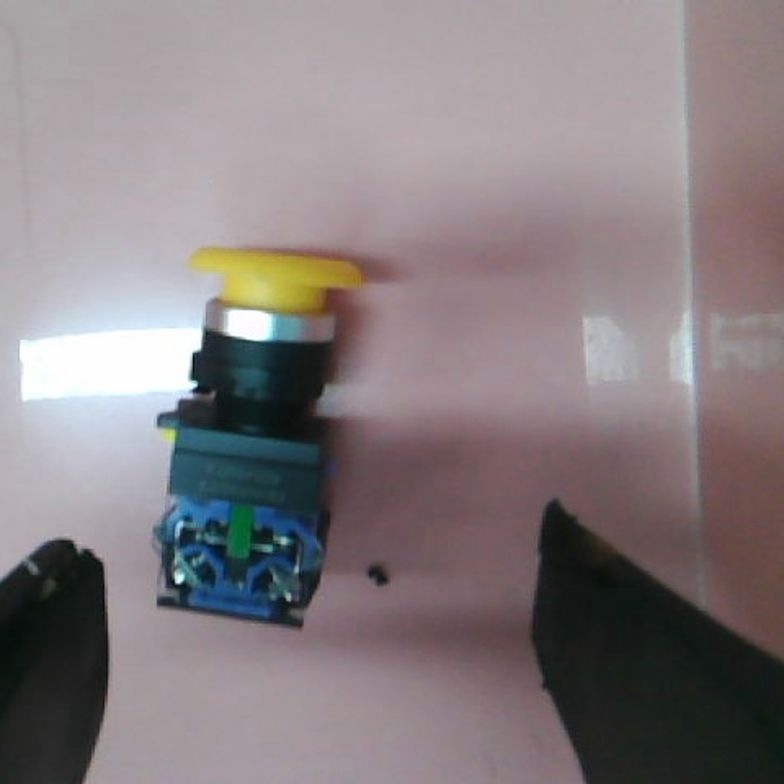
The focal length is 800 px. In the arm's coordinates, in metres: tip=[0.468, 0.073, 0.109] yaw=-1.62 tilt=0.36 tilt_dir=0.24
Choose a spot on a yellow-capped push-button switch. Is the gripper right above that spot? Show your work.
Yellow-capped push-button switch: at (273, 281)
Going straight down, the gripper lands at: (353, 496)
Gap right in the image ≈ -0.012 m
Gap up in the image ≈ 0.050 m
Image right, in the arm's axes = (cos(yaw), sin(yaw)) = (cos(-1.62), sin(-1.62)) = (-0.049, -0.999)
Image up, in the arm's axes = (-sin(yaw), cos(yaw)) = (0.999, -0.049)
Move = gap right · image right + gap up · image up = -0.012 · (-0.049, -0.999) + 0.050 · (0.999, -0.049) = (0.051, 0.010) m
New position = tip + move = (0.468, 0.073) + (0.051, 0.010) = (0.519, 0.083) m
Distance to move = √(0.051² + 0.010²) = 0.052 m
Lined up (within 0.02 m)? 0.052 ≥ 0.02, so no
